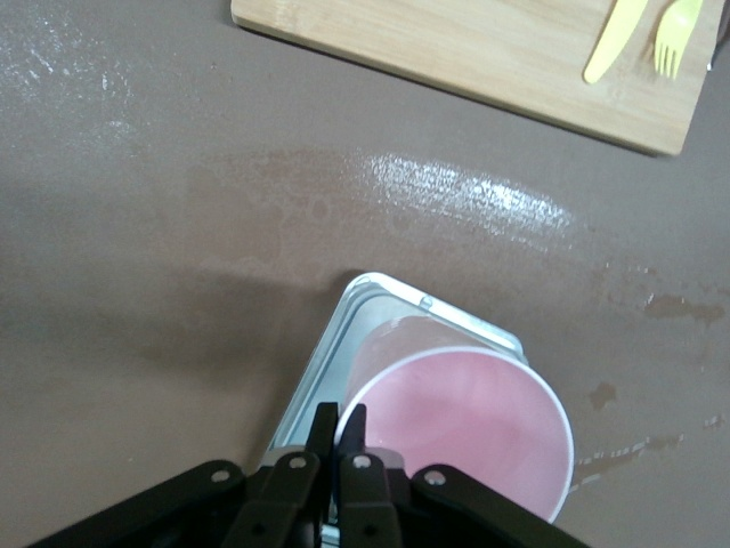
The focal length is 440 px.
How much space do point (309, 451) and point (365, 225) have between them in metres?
0.20

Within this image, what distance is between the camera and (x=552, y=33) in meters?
0.29

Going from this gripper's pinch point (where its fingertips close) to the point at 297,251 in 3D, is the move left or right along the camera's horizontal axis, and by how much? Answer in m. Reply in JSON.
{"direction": "left", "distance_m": 0.038}

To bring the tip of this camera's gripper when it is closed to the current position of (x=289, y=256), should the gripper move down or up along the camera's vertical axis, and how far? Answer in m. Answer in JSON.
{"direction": "up", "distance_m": 0.077}

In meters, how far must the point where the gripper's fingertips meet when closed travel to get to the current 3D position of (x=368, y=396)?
0.05

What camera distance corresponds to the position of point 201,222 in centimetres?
28.2

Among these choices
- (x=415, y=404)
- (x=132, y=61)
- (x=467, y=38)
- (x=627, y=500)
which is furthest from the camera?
(x=627, y=500)

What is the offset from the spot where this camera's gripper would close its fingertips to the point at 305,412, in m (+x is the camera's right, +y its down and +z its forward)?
(-0.031, 0.024, 0.121)

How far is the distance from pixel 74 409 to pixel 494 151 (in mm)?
335

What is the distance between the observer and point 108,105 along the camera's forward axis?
258mm

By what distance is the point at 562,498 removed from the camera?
14.4 cm

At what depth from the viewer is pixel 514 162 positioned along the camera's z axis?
31.9 centimetres

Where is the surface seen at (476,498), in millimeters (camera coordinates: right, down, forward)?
(25, 51, 102)

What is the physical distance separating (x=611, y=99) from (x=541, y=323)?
17.1 centimetres

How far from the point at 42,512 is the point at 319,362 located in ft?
0.71

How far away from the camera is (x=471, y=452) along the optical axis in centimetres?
19.3

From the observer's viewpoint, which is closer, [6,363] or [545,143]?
[6,363]

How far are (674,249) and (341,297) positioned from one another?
282mm

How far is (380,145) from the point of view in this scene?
0.30m

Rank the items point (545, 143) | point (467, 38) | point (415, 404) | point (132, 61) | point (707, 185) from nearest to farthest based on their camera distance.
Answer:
point (415, 404) → point (132, 61) → point (467, 38) → point (545, 143) → point (707, 185)

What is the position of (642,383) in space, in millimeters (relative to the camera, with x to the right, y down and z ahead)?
(242, 92, 387)

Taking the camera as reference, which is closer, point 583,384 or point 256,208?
point 256,208

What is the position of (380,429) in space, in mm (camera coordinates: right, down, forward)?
(6, 72, 211)

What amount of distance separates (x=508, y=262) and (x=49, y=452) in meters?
0.34

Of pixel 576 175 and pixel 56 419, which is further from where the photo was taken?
pixel 576 175

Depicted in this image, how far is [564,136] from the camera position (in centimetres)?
32.3

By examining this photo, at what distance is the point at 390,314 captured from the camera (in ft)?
0.92
